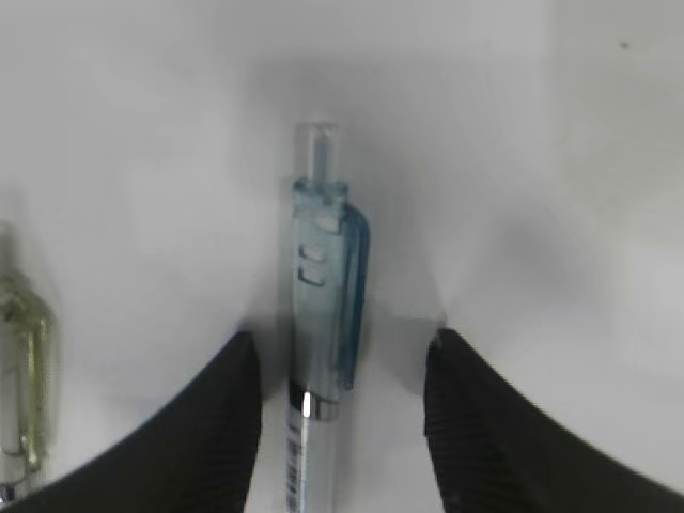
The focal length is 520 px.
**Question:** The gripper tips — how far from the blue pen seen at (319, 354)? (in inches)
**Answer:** 0.5

